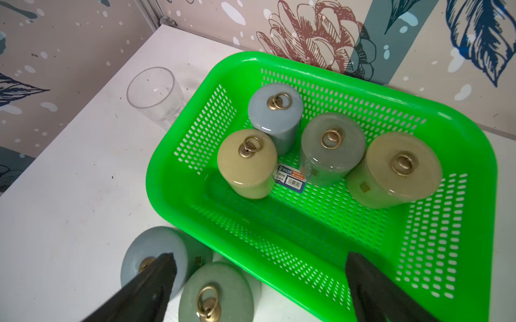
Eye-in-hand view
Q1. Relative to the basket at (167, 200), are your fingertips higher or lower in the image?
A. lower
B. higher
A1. A

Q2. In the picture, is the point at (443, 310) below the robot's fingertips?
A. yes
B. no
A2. A

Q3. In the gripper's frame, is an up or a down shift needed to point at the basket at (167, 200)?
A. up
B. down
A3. B

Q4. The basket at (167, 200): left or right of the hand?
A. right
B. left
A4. B

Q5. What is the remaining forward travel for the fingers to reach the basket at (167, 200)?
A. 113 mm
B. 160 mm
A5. A

